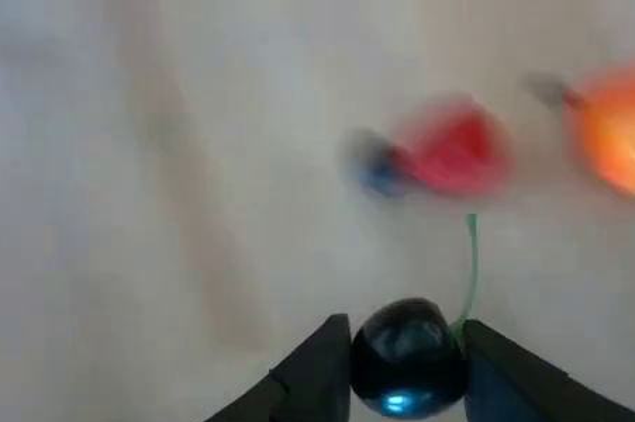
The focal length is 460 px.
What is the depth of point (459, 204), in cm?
13.9
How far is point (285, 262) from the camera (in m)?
0.146
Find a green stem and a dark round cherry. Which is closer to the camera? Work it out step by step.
Green stem: pixel (475, 263), depth ≈ 13.5 cm
Dark round cherry: pixel (404, 357), depth ≈ 9.2 cm
Comparison: 9.2 < 13.5
Closer: dark round cherry
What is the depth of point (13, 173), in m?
0.171
